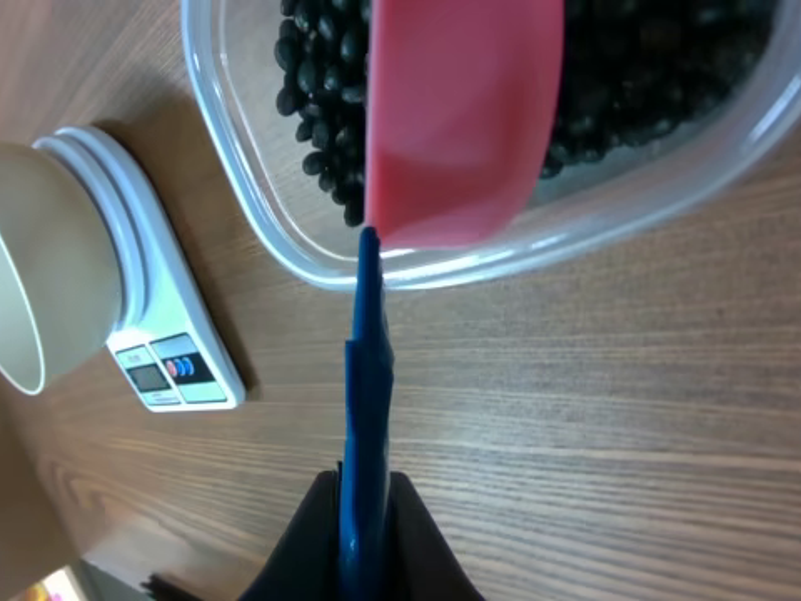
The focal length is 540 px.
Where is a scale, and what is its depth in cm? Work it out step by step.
Position in the image: (166, 348)
Endpoints: (67, 128), (195, 409)
Size in the image = sqrt((195 - 67)^2 + (409 - 128)^2) = 309 px
True size: about 21.2 cm
Distance = focal length * true size / size in the image = 540 * 21.2 / 309 = 37.0 cm
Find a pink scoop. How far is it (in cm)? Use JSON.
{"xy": [466, 52], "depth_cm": 11.3}
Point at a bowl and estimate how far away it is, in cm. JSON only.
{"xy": [17, 234], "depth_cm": 28.1}
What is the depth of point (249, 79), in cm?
18.3
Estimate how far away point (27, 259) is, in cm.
28.3
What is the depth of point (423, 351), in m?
0.258
